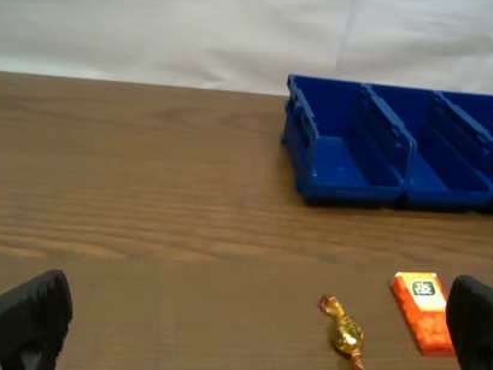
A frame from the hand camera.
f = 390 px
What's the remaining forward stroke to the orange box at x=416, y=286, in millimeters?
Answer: 167 millimeters
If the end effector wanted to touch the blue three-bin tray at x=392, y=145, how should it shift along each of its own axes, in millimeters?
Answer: right: 126 millimeters, down: 97 millimeters, forward: 300 millimeters
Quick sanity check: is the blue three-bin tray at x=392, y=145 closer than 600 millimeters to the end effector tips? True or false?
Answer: true
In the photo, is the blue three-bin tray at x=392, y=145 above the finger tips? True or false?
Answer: true
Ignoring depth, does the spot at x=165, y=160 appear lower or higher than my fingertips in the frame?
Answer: higher
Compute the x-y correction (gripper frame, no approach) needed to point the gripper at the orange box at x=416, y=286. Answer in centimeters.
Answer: right: 12.1 centimeters, down: 15.8 centimeters
